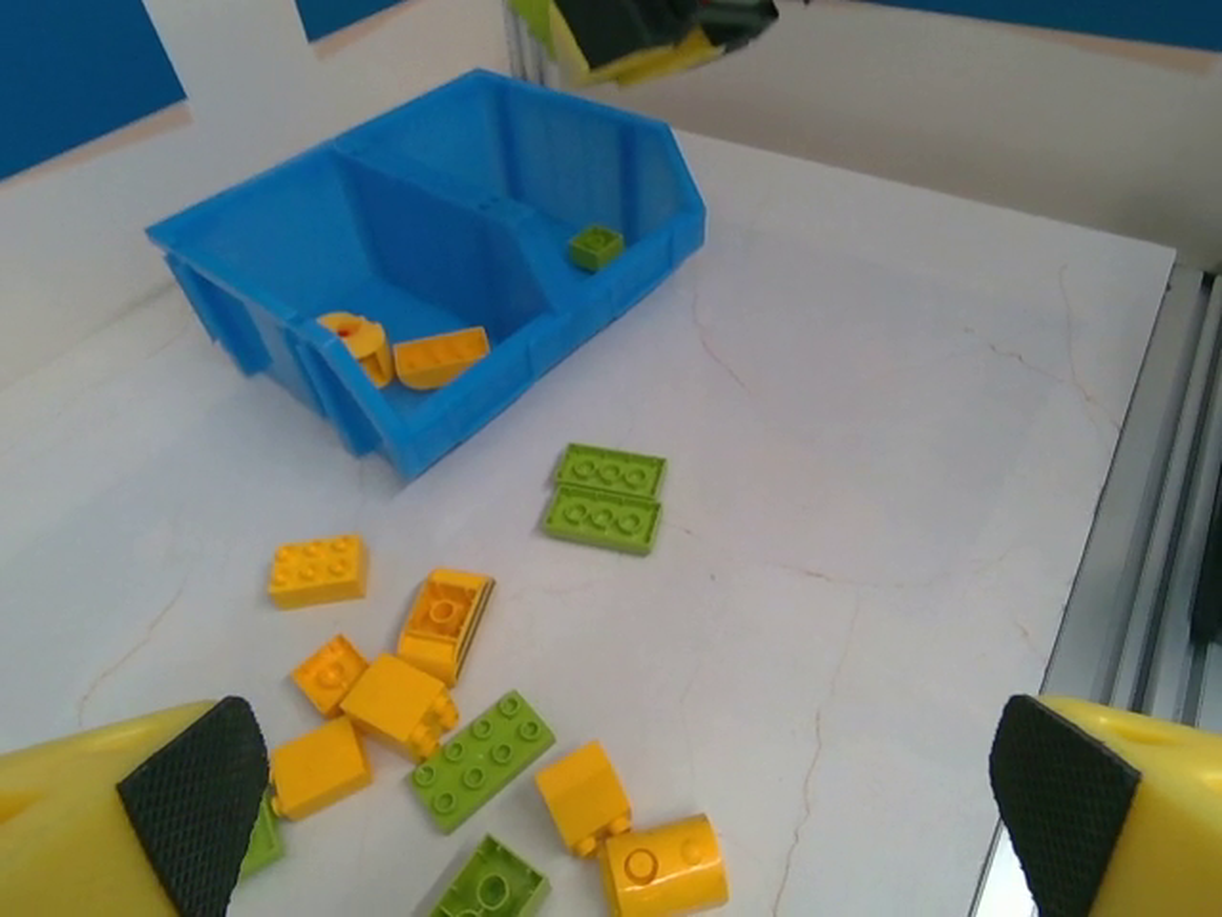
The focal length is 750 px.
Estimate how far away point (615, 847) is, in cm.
30.1
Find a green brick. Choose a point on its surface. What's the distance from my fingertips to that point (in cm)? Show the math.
Where the fingertips would meet: at (624, 736), depth ≈ 9.4 cm
Green brick: at (499, 746), depth ≈ 34.6 cm
Ahead = object depth - fingertip depth = 34.6 - 9.4 = 25.2 cm
Right of the fingertips ≈ -5.4 cm
Down from the fingertips ≈ 9.8 cm
Total distance = sqrt(ahead^2 + right^2 + down^2) = sqrt(25.2^2 + (-5.4)^2 + 9.8^2) = 27.6 cm
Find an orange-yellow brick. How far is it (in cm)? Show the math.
Position in the image: (396, 702)
Opposite edges: (358, 681), (446, 731)
Apparent size = sqrt((446 - 358)^2 + (731 - 681)^2) = 101 px
Real size ≈ 4.8 cm
Depth = focal length * real size / apparent size = 750 * 4.8 / 101 = 35.6 cm
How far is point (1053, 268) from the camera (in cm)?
58.6
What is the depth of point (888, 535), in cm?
42.7
